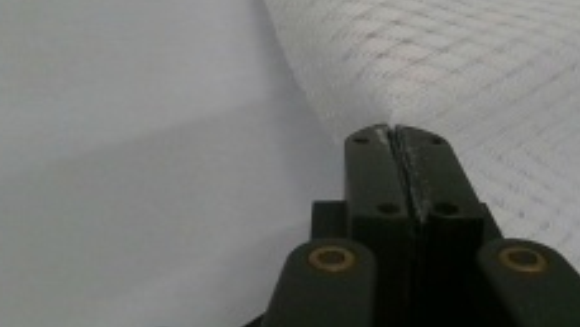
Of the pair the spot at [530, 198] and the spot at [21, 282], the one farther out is the spot at [530, 198].
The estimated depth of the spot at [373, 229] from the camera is 3.1 inches.
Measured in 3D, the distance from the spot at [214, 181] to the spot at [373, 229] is 2.4 inches.
